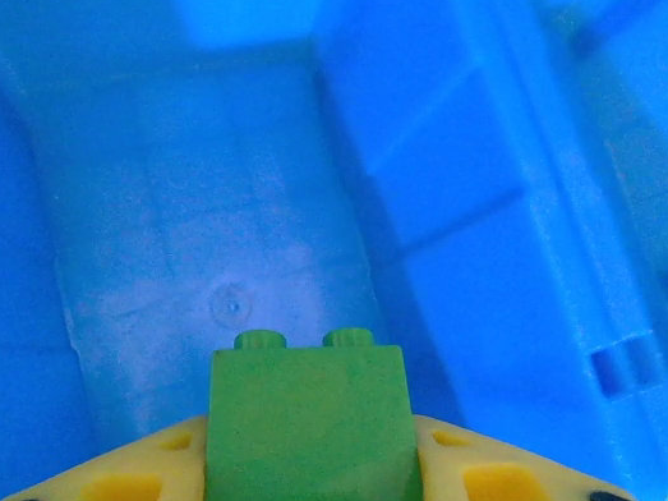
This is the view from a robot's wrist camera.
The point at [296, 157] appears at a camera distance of 9.0 inches.
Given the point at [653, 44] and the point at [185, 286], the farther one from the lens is the point at [653, 44].
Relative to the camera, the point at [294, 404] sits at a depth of 3.1 inches.
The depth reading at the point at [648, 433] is 4.8 inches.
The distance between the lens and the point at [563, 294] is 4.9 inches.
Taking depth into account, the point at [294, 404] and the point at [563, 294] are 3.1 inches apart.
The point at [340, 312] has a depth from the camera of 8.6 inches.
